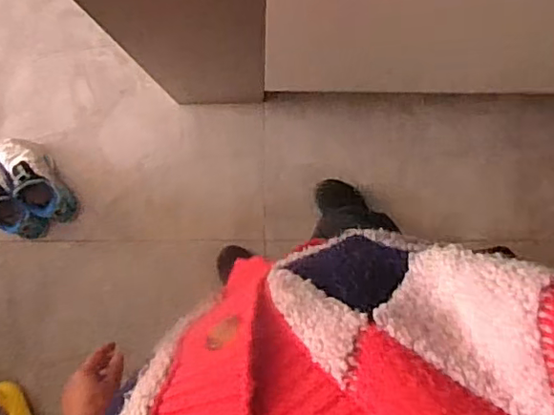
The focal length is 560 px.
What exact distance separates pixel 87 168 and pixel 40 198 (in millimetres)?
139

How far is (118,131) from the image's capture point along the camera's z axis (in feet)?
4.59

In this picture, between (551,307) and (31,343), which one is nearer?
(551,307)

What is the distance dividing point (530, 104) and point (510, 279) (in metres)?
1.28

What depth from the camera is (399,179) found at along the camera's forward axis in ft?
4.77

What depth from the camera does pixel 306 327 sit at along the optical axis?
288 millimetres

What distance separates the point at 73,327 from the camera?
4.879 feet

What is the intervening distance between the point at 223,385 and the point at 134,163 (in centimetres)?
120.9

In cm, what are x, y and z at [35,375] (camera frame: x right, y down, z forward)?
(-65.3, 45.1, 148.1)

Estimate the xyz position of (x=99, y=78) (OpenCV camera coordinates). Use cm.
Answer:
(-46.0, -33.3, 140.2)

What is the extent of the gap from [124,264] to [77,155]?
0.31m

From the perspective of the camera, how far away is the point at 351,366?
264 millimetres

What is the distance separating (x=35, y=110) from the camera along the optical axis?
1410 mm

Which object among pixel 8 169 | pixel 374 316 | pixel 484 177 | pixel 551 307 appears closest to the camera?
pixel 551 307

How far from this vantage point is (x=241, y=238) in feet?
4.75

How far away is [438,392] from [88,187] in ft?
4.29

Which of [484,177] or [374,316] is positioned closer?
[374,316]

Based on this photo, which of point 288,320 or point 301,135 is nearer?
point 288,320

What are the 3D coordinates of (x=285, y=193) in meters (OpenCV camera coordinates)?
(0.016, -0.038, 1.427)

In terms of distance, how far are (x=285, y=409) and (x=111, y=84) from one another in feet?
4.19

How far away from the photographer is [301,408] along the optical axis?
0.27m

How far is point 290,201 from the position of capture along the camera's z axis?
1429 millimetres

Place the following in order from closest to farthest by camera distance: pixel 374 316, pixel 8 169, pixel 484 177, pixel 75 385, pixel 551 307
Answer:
pixel 551 307
pixel 374 316
pixel 75 385
pixel 8 169
pixel 484 177
